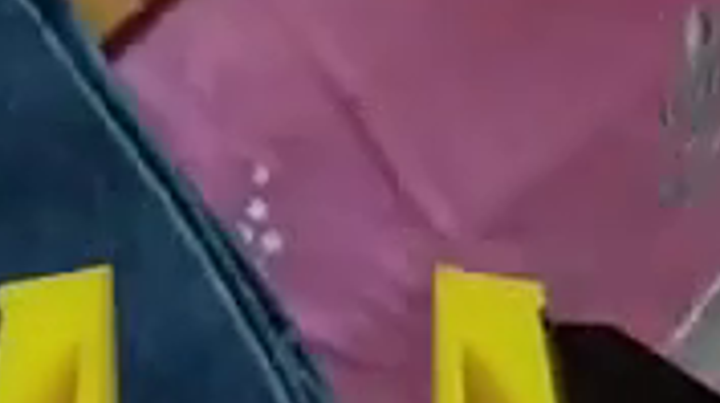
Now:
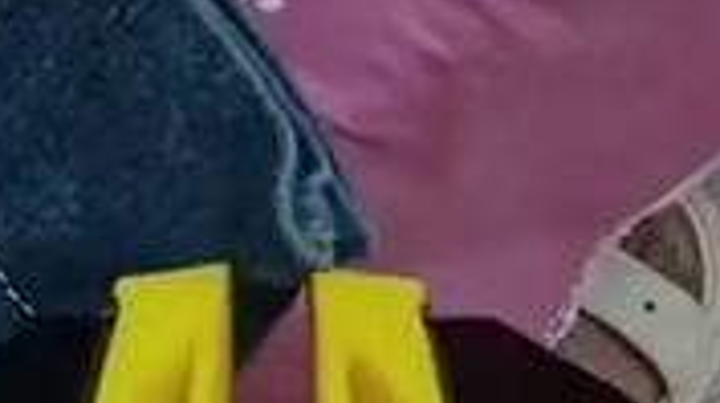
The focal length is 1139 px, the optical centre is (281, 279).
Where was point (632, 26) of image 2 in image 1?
[571, 262]
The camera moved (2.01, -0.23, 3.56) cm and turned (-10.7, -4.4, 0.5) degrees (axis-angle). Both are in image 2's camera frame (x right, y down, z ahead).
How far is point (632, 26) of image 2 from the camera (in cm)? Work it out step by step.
Same point in image 1: (571, 262)
Lens distortion: too large to triangulate
Depth ≈ 27.2 cm
